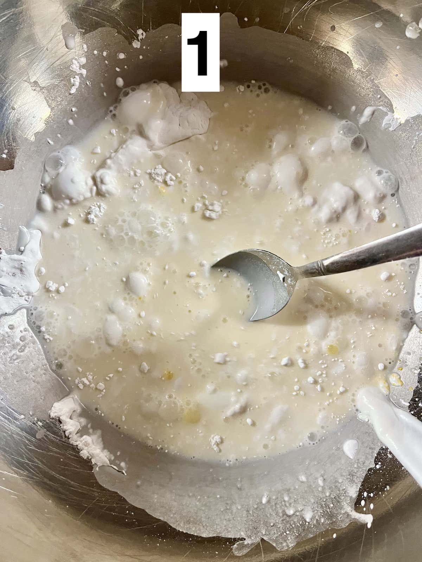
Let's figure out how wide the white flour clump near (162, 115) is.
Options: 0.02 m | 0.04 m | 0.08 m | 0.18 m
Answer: 0.04 m
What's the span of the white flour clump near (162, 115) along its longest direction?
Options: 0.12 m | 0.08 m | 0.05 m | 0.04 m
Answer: 0.05 m
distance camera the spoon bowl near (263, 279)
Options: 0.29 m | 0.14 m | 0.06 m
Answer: 0.29 m
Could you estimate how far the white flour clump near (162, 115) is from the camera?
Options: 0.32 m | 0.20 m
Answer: 0.32 m
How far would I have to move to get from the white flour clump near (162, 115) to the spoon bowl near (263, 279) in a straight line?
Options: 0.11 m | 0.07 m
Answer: 0.11 m
